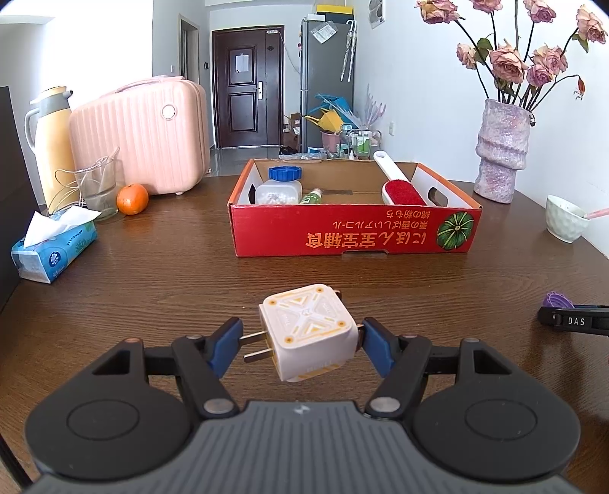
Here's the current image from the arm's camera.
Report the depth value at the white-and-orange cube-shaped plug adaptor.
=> 12.7 centimeters
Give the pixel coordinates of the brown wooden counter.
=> x=152, y=281
